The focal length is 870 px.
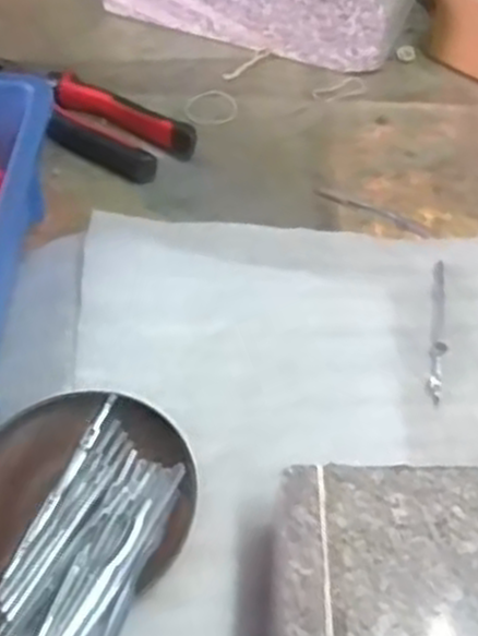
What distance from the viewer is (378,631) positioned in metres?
0.356

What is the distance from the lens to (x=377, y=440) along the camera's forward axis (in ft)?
1.552

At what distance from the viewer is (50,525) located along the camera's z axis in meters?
0.428

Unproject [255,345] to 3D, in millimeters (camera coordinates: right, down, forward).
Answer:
(10, 15, 504)

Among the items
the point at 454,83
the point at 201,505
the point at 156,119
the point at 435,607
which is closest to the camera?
the point at 435,607

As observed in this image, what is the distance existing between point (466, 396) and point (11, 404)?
252 millimetres

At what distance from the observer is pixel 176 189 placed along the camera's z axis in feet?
1.993

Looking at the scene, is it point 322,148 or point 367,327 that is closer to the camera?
point 367,327

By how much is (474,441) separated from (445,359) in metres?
0.054

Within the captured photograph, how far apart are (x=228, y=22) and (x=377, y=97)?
141 mm

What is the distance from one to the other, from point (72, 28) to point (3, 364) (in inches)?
14.28

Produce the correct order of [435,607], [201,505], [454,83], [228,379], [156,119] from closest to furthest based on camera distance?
[435,607] → [201,505] → [228,379] → [156,119] → [454,83]

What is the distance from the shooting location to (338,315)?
1.725 feet

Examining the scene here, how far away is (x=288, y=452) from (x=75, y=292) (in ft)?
0.506

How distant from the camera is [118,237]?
1.665 feet

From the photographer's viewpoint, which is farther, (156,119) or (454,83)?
(454,83)

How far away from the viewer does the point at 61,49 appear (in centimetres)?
71.0

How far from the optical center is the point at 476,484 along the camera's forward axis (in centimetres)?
39.7

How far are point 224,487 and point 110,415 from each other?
0.070 meters

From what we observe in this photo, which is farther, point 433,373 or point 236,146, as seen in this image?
point 236,146

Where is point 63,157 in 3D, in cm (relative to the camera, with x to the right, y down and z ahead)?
(-12.6, -11.5, 61.8)

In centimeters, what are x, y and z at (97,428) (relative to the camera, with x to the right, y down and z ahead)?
(-7.3, 5.6, 46.0)

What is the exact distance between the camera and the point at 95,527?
42.8 centimetres
